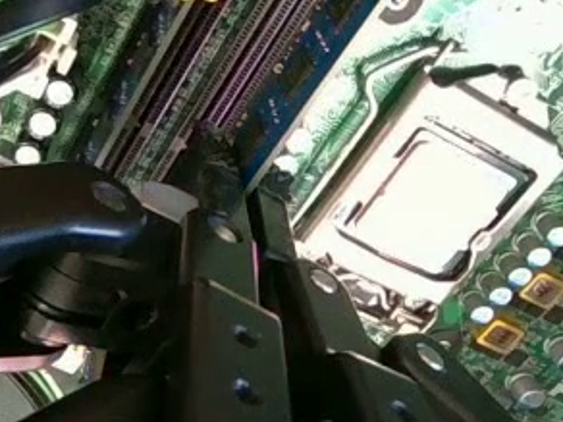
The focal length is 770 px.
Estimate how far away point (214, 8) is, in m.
0.163
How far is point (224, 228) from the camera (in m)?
0.127
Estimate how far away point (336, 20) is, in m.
0.153
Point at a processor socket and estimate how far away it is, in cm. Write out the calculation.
Position in the image: (452, 170)
Edge pixels: (366, 277), (504, 104)
Size in pixels = √((504 − 366)² + (277 − 104)²) = 221 px
Actual size ≈ 5.5 cm
Distance from the camera = focal length × actual size ÷ size in pixels = 770 × 5.5 ÷ 221 = 19.2 cm
